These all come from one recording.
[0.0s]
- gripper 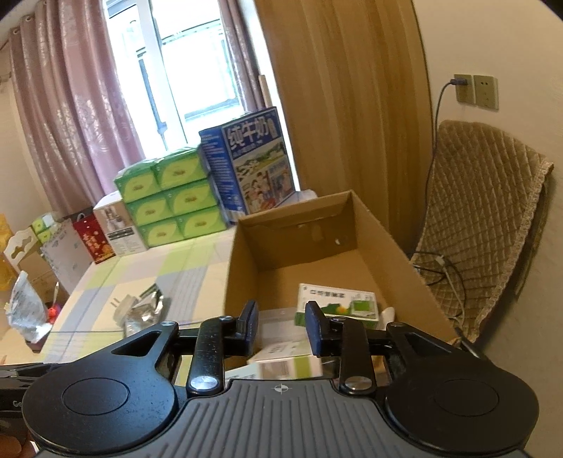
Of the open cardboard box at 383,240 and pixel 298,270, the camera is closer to the open cardboard box at 383,240.
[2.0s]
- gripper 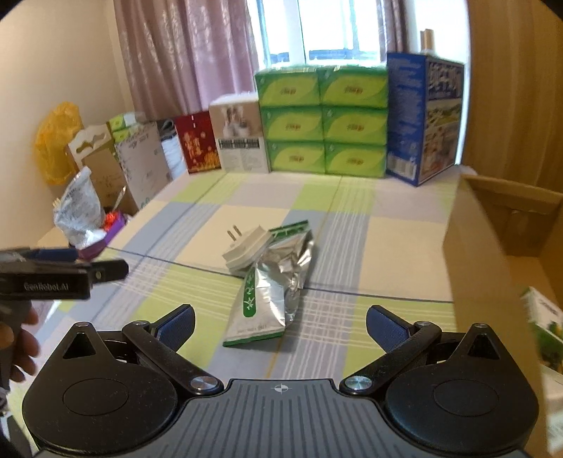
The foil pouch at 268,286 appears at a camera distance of 29.9 centimeters.
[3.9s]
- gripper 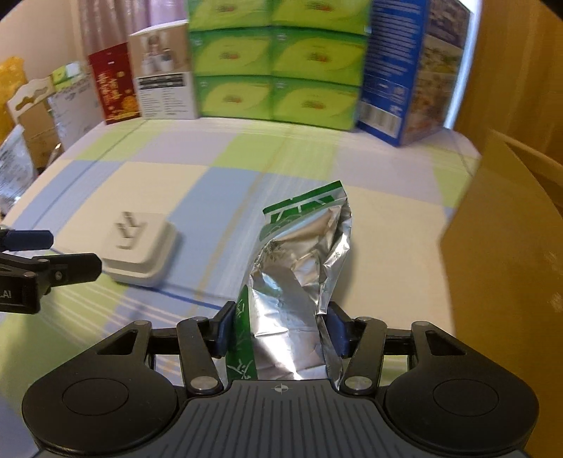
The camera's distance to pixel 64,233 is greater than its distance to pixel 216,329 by 14.5 centimeters.
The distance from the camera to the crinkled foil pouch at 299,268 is 12.9 centimeters.
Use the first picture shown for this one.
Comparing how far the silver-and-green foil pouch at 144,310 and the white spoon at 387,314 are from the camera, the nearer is the white spoon.
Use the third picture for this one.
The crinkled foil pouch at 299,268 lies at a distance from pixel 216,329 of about 5.2 centimeters.
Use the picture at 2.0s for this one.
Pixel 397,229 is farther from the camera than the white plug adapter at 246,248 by 6.6 centimeters.
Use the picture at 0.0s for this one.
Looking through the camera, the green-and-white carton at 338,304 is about 35.2 centimeters away.
